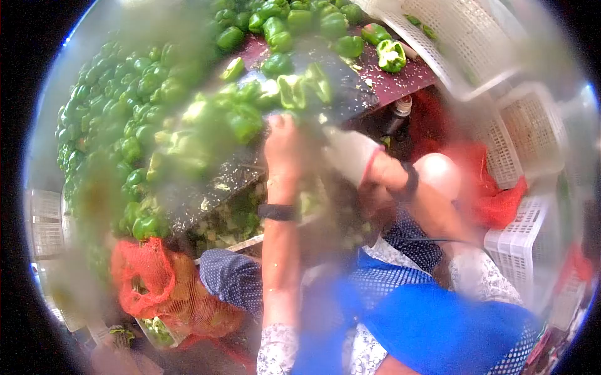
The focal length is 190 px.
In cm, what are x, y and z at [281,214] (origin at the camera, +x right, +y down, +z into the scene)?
(-5.8, 3.4, 30.4)

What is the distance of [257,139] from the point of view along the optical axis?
0.418 meters

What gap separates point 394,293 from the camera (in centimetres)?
25.3

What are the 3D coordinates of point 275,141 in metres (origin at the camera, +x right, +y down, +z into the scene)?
(-0.070, -0.087, 0.310)

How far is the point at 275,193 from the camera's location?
1.010ft

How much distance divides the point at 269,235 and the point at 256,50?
0.576 metres

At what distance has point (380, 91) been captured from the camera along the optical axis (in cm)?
43.2

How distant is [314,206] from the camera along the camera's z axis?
0.498 m

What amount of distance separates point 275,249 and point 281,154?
0.504ft

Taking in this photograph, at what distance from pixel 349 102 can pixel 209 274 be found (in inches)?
20.32

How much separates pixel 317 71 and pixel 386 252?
17.95 inches

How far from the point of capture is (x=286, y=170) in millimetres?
303

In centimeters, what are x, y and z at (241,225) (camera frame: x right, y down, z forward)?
(-21.8, 9.0, 52.0)

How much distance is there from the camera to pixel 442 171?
316mm

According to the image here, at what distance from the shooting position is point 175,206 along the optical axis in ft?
1.401

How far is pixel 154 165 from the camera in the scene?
0.412 m
